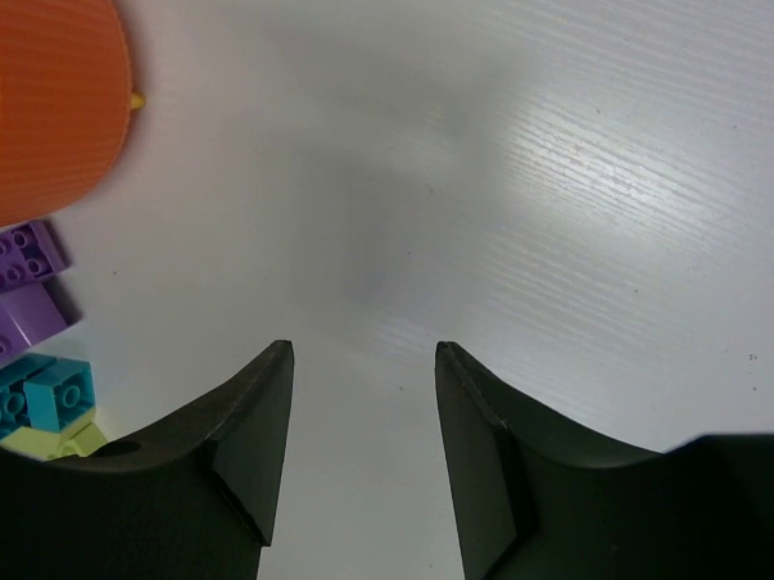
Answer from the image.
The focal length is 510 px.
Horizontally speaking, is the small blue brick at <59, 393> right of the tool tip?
nope

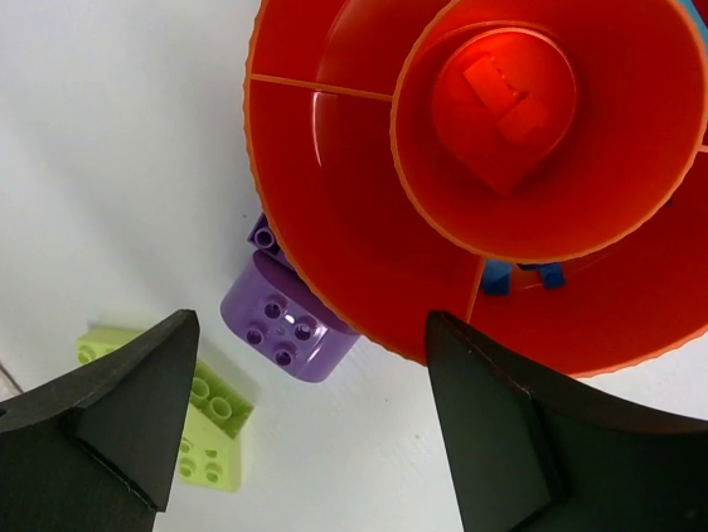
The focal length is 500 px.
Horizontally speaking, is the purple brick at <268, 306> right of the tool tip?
nope

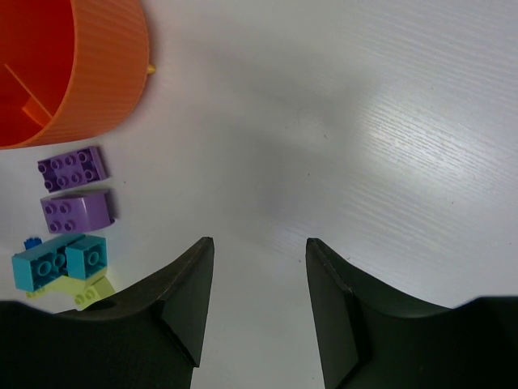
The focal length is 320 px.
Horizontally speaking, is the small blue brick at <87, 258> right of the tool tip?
nope

